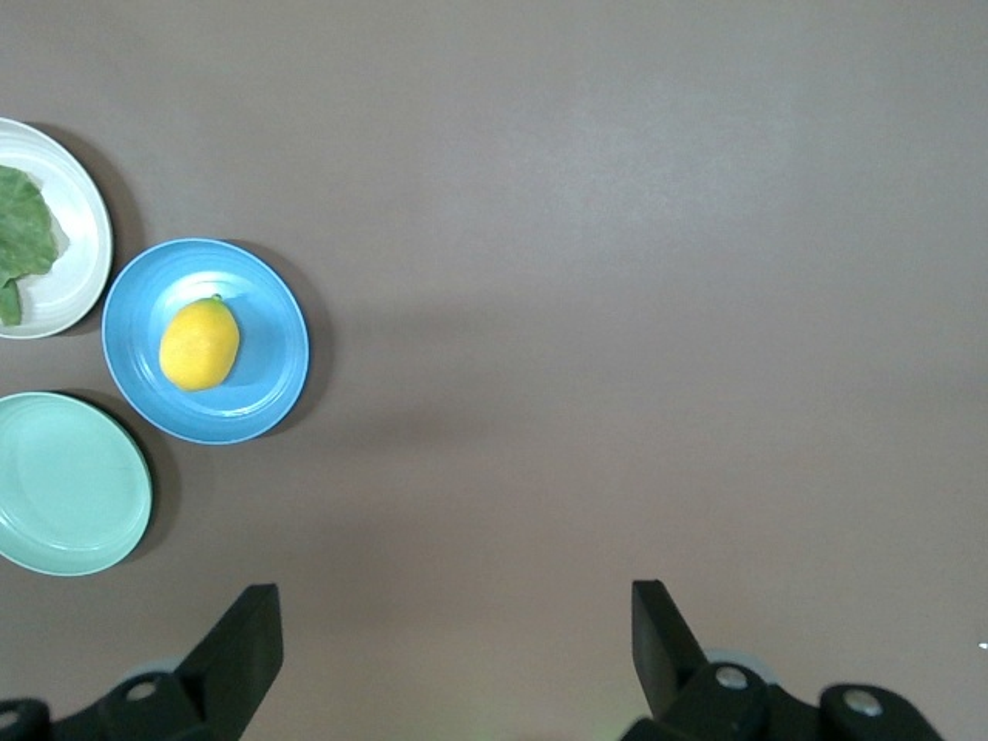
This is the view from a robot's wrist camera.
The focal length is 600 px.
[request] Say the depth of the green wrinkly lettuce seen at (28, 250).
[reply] 568 millimeters
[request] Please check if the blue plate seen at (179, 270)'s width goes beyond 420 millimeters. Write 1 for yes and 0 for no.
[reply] 0
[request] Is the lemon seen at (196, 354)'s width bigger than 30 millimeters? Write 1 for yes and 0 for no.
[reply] 1
